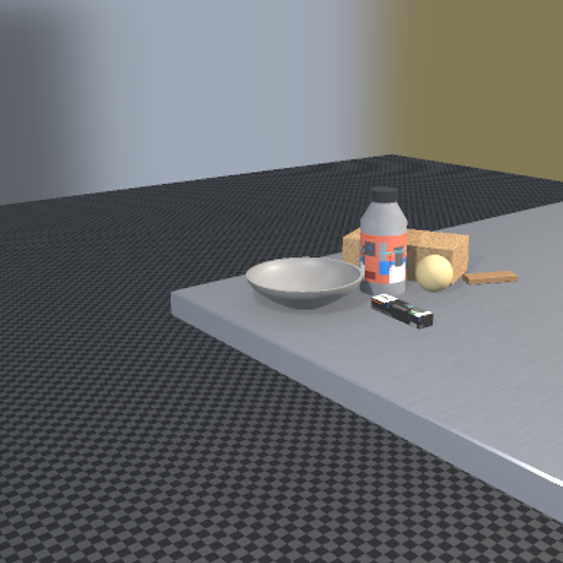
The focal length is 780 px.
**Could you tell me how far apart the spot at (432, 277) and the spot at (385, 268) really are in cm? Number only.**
5.3

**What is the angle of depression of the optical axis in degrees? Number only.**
18

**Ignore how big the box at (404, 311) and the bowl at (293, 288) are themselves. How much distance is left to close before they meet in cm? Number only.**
1.9

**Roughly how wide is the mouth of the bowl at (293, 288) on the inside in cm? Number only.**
12.2

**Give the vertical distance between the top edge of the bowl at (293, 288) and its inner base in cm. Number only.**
3.0

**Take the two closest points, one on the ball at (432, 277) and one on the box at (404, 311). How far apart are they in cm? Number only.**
5.6

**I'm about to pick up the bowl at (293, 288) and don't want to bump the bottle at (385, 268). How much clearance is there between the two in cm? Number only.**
1.1

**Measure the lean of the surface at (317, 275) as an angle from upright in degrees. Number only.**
51

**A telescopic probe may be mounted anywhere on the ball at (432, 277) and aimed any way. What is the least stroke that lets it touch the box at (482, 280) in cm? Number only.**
3.1

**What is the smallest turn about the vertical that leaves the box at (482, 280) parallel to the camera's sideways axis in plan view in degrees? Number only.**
10

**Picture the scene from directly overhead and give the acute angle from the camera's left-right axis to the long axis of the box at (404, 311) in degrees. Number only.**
57

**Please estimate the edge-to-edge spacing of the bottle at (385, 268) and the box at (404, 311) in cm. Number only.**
3.1

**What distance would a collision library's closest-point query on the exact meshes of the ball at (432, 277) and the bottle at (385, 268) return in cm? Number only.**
1.1

